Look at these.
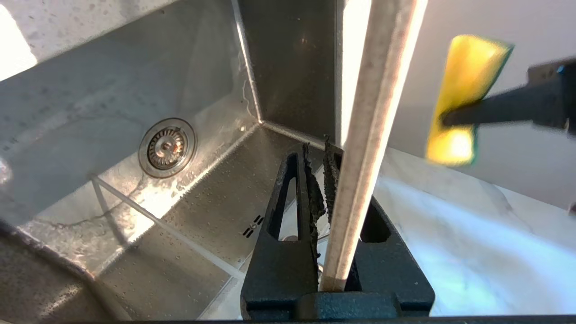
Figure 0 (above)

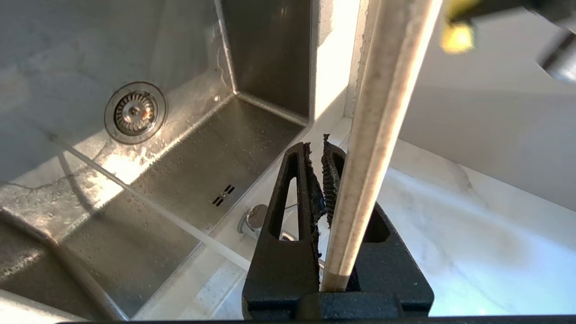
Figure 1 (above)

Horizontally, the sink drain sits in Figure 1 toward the left.
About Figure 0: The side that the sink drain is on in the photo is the left.
